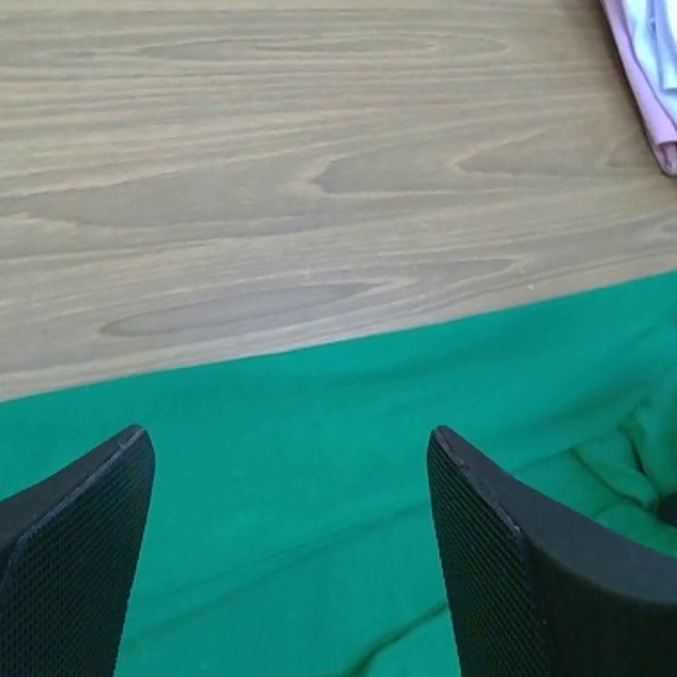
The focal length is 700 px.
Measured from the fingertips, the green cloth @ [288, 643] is 21 cm away.
